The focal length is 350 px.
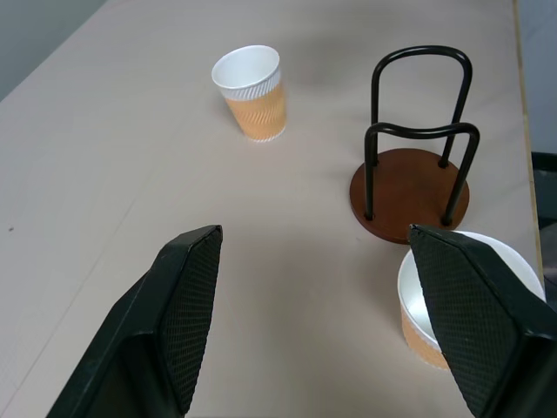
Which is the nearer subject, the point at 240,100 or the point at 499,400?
the point at 499,400

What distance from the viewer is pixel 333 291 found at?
0.290m

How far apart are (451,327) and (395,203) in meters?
0.242

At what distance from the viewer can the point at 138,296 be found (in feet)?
0.217

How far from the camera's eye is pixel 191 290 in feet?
0.248

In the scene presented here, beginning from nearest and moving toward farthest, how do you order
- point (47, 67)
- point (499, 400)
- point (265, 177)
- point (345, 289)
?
point (499, 400) → point (345, 289) → point (265, 177) → point (47, 67)

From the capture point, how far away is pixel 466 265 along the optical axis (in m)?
0.073

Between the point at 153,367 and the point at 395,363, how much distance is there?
9.11 inches

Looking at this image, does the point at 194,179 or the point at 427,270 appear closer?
the point at 427,270

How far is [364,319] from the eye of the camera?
0.271m

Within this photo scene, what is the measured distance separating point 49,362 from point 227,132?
30.5cm

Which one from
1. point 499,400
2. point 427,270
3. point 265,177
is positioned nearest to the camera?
point 499,400

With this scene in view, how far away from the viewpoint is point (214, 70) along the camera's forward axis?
361 mm

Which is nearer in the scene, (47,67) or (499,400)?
(499,400)

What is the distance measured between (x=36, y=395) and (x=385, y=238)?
13.36 inches

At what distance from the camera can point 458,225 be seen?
28.8cm

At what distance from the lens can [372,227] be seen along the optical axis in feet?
0.994

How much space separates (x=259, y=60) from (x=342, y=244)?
0.725 feet

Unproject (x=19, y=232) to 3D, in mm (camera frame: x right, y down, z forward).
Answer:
(-320, 28, 419)

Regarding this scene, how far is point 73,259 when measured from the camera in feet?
1.230

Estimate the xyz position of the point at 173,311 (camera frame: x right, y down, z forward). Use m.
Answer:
(-0.020, 0.019, 0.065)

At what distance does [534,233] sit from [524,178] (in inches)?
2.28

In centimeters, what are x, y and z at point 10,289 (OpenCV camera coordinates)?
(-29.6, 8.8, 37.4)
